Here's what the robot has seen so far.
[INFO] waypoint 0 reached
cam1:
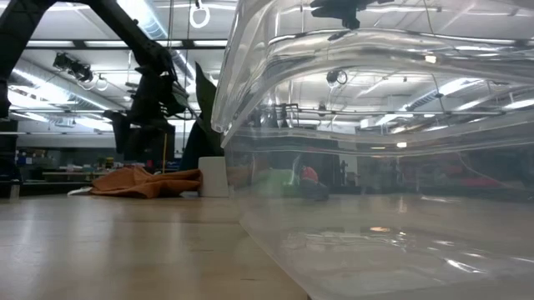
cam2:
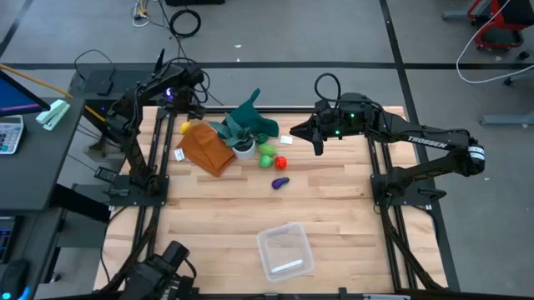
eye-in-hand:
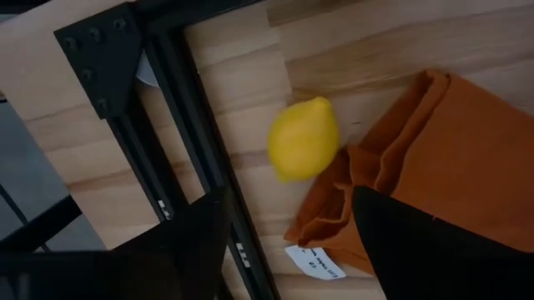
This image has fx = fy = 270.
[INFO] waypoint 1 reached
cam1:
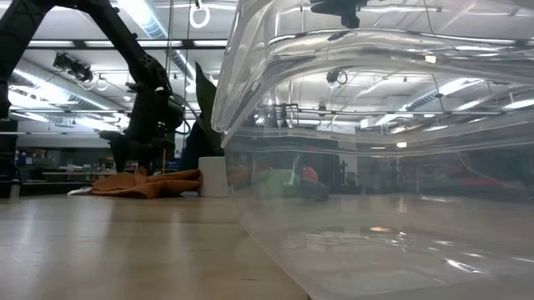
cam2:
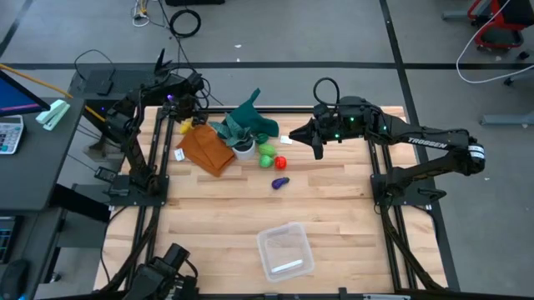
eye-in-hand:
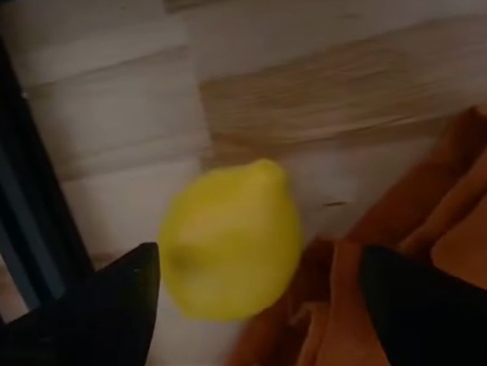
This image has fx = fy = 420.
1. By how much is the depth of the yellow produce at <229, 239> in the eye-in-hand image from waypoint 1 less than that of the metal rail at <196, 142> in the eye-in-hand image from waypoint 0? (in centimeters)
7.1 cm
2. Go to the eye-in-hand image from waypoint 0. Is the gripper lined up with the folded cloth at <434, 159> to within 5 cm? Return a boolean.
false
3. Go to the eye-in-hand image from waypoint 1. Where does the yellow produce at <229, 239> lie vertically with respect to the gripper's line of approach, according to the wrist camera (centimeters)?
0.4 cm up
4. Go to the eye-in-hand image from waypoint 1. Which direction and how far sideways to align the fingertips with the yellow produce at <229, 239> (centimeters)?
0.9 cm to the left
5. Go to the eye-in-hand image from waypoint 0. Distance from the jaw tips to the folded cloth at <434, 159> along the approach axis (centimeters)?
4.9 cm
